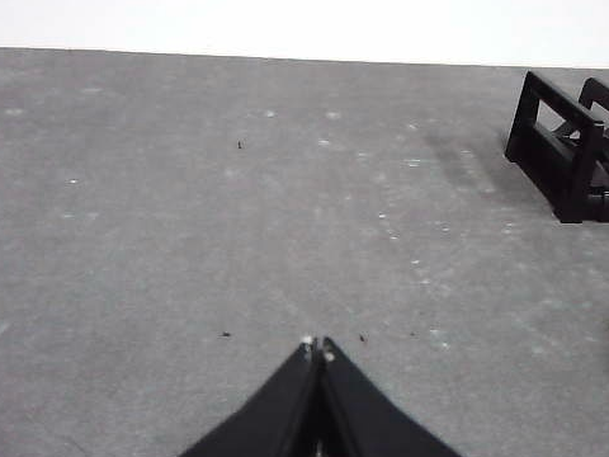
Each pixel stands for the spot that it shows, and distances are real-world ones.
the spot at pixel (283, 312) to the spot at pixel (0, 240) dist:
190 mm
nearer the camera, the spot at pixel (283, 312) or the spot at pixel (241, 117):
the spot at pixel (283, 312)
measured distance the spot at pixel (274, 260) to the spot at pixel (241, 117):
243 mm
